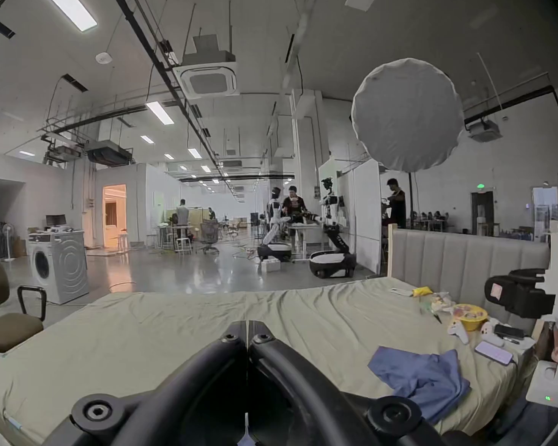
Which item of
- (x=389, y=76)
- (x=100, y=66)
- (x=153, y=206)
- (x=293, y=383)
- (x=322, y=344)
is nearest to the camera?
(x=293, y=383)

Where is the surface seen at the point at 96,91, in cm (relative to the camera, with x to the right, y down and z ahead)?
(-543.6, -423.0, 420.6)

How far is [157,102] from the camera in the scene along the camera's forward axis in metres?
3.53

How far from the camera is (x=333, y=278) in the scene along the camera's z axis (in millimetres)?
3090

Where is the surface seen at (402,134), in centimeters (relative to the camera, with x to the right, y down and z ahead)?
(88.6, -61.5, 130.2)

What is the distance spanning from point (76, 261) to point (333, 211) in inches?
140.67

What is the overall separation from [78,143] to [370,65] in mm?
9346

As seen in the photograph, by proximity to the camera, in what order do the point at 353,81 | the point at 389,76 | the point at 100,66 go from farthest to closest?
the point at 353,81 > the point at 100,66 > the point at 389,76

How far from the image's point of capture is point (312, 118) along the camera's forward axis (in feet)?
21.47

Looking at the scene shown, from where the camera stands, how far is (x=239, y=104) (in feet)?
22.71

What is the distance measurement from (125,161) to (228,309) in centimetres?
766.2

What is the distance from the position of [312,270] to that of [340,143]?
17.191 ft

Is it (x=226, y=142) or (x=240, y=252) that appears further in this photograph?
(x=226, y=142)

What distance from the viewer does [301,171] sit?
21.187ft

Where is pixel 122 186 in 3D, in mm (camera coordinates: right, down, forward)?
(-5533, -1376, 6272)

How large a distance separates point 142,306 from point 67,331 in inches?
17.41

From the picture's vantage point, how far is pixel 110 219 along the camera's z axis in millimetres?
6118

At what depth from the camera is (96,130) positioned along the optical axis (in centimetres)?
527.7

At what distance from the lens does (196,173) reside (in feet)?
25.22

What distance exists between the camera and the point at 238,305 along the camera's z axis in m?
1.07

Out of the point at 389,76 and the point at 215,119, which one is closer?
the point at 389,76

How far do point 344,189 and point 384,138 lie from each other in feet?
10.29

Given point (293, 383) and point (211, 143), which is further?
point (211, 143)
